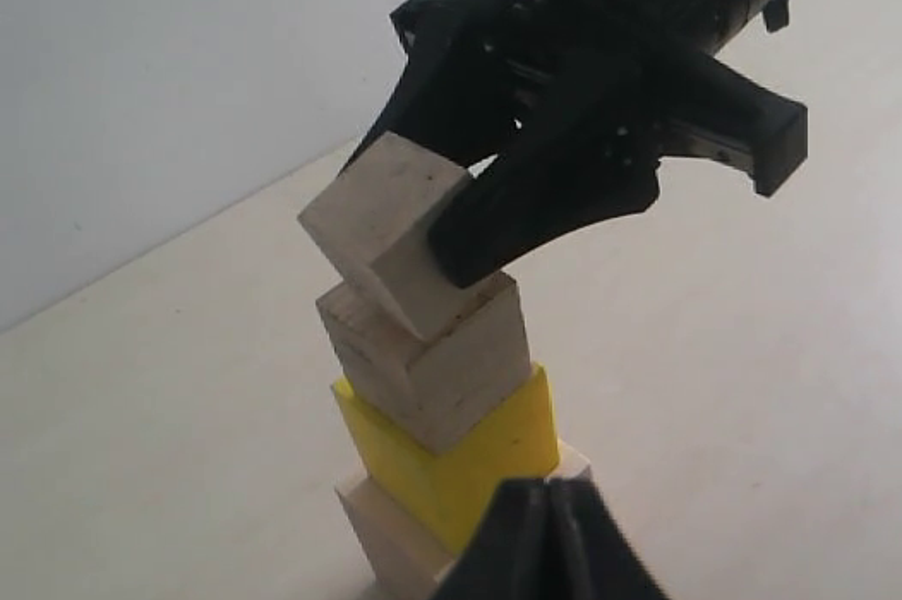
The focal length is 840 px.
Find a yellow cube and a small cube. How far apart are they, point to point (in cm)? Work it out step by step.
Yellow cube: pixel (443, 487), depth ≈ 30.7 cm
Small cube: pixel (367, 222), depth ≈ 25.0 cm
Gap across the image ≈ 9.2 cm
Depth gap = 30.7 - 25.0 = 5.7 cm
Total distance = sqrt(gap across the image^2 + depth gap^2) = sqrt(9.2^2 + 5.7^2) = 10.8 cm
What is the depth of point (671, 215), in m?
0.615
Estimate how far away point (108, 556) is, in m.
0.455
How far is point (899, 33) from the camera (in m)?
0.769
